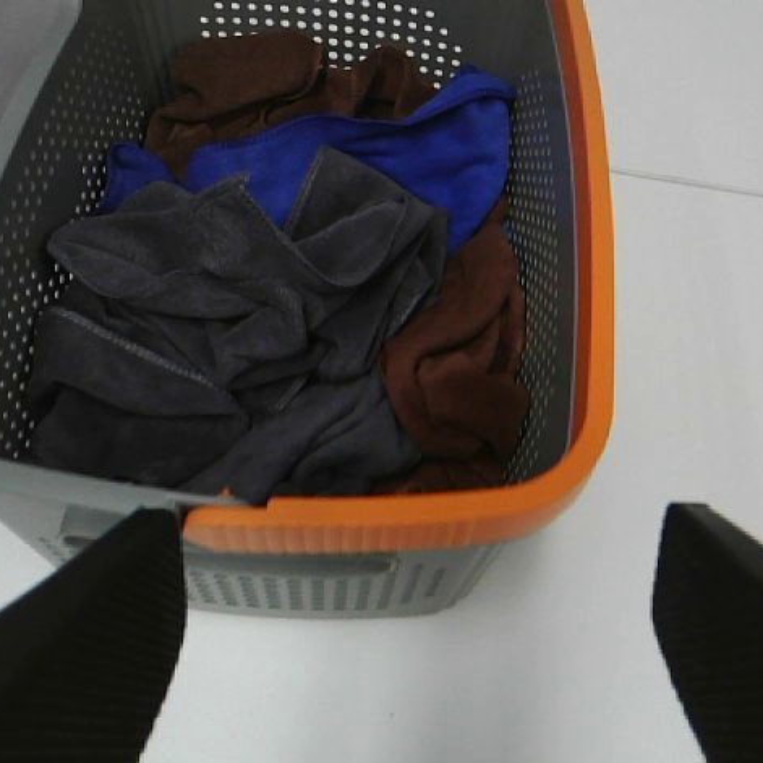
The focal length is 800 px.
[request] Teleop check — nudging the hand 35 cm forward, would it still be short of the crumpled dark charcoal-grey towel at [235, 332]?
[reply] nope
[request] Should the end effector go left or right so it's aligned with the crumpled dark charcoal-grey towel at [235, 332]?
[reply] The crumpled dark charcoal-grey towel at [235, 332] lies to the gripper's left.
